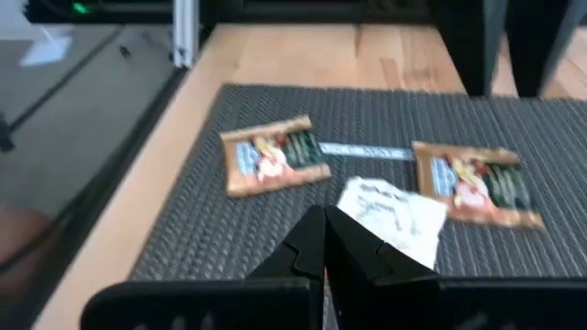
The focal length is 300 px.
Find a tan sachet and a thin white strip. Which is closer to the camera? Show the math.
Tan sachet: pixel (471, 178), depth ≈ 21.3 cm
Thin white strip: pixel (355, 150), depth ≈ 23.8 cm
Comparison: 21.3 < 23.8
Closer to the camera: tan sachet
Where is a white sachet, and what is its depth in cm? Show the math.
Position in the image: (400, 214)
Edge pixels: (340, 199), (436, 235)
Apparent span = √((436 − 340)² + (235 − 199)²) = 103 px
Real span ≈ 6.4 cm
Distance = focal length × real span ÷ apparent span = 300 × 6.4 ÷ 103 = 18.6 cm
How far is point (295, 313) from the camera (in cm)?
3.5
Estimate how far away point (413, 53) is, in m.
0.337
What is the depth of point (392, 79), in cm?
30.5
